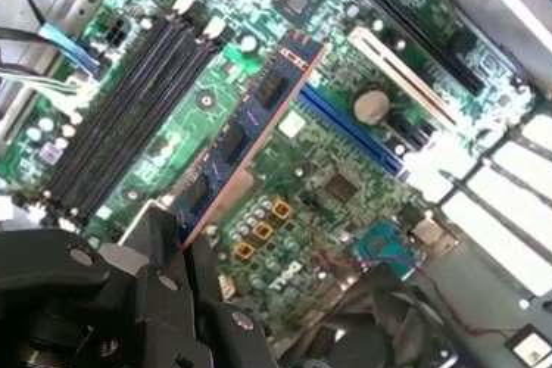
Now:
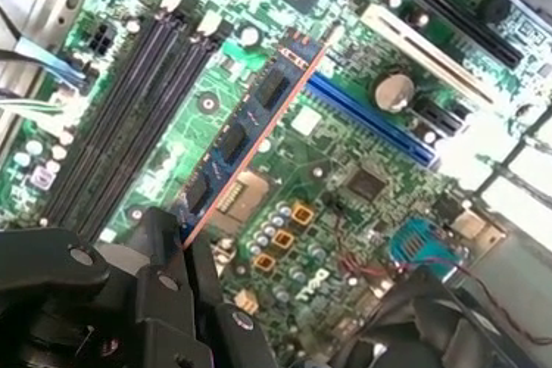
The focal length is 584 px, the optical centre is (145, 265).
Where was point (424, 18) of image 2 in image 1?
[402, 43]
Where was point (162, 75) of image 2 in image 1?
[168, 70]
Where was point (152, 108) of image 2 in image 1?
[156, 99]
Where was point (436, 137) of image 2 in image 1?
[405, 150]
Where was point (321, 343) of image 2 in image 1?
[289, 330]
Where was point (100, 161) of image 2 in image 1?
[104, 143]
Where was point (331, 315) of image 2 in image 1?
[300, 306]
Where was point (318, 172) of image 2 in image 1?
[299, 172]
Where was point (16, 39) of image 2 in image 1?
[41, 23]
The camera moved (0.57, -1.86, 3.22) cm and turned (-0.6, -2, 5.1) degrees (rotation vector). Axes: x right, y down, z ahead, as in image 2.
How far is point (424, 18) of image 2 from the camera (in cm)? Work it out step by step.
In image 1: (402, 43)
Lens distortion: small
Without the rotation = (402, 43) rotated by (0.6, 2, -5.1) degrees = (406, 9)
Parallax in x = 406 - 424 = -18 px
Pixels from centre = 406 - 145 = 261 px
Depth = (focal length · move right - pixels from centre · move ahead) / parallax = (584 · 0.57 - 261 · 3.22) / (-18) = (332.88 - 840.42) / (-18) = -507.54 / (-18) = 28.2 cm
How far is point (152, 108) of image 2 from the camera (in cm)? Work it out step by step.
In image 1: (156, 99)
Lens distortion: small
Without the rotation = (156, 99) rotated by (0.6, 2, -5.1) degrees = (161, 91)
Parallax in y = 91 - 108 = -17 px
Pixels from centre = 91 - 265 = -174 px
Depth = (focal length · move down - pixels from centre · move ahead) / parallax = (584 · (-1.86) - (-174) · 3.22) / (-17) = (-1086.24 - (-560.28)) / (-17) = -525.96 / (-17) = 30.9 cm
